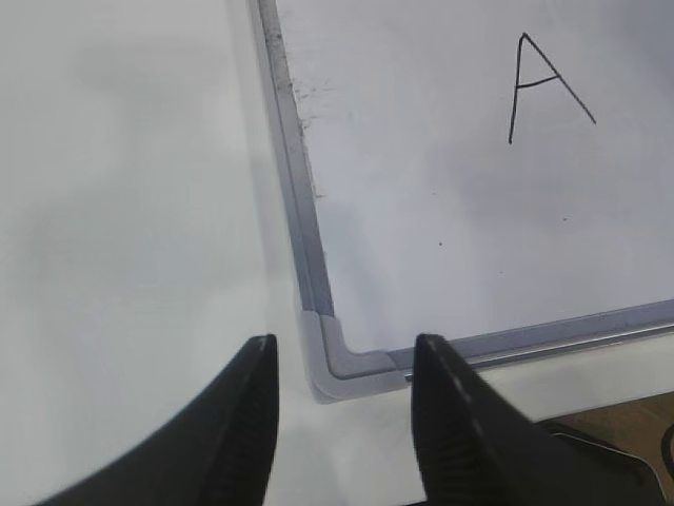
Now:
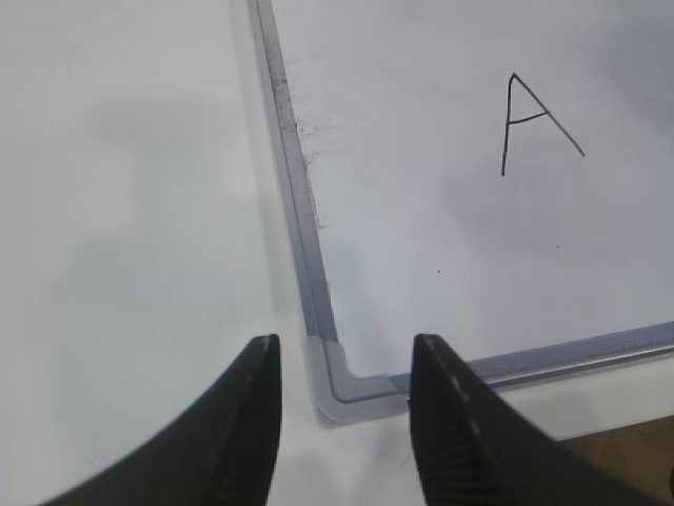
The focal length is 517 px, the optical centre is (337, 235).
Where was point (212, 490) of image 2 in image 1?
on the gripper
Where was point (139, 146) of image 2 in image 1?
[124, 104]
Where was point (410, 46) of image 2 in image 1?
[414, 0]
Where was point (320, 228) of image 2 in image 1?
[317, 197]
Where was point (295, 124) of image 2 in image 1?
[290, 85]
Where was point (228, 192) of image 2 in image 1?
[219, 157]
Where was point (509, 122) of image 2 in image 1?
[518, 86]
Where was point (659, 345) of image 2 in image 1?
[661, 322]
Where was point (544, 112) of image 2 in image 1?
[555, 75]
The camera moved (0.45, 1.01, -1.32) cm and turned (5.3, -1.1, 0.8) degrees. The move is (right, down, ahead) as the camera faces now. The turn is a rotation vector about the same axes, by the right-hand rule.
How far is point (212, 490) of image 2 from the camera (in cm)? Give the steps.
Same point in image 1: it moves with the camera, so can't triangulate
Estimated depth ≈ 6.3 cm
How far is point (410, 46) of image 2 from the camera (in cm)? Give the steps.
Same point in image 1: (414, 0)
Lens distortion: small
Corrected for the turn = (414, 0) rotated by (-5.3, 1.1, -0.8) degrees = (418, 54)
Parallax in x = 418 - 410 = 8 px, too small to triangulate
Estimated depth ≈ 38.0 cm
